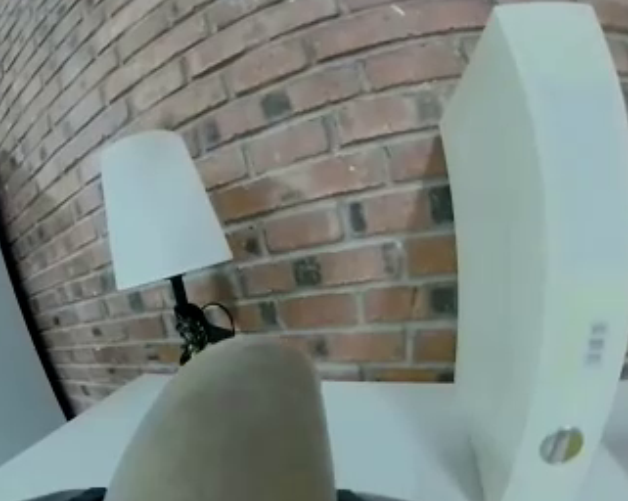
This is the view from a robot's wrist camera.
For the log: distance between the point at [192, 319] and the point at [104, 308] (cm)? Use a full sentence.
The direct distance between the point at [192, 319] and the point at [104, 308] works out to 37 centimeters.
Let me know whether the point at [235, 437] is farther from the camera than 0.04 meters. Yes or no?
yes
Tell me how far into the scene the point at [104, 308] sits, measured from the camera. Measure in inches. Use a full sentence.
Relative to the camera, the point at [104, 308] sits at a depth of 22 inches.
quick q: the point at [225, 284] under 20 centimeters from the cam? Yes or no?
no
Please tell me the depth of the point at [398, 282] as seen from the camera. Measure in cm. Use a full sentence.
The point at [398, 282] lies at roughly 42 centimeters from the camera.
